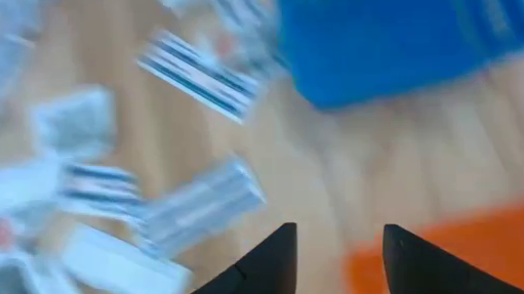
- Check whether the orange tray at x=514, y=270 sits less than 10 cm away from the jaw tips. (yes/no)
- no
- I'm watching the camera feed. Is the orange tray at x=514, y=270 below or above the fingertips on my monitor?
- below
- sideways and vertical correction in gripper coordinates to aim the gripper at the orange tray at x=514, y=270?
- 13.6 cm to the right, then 9.1 cm down
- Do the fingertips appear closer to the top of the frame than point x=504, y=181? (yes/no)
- no
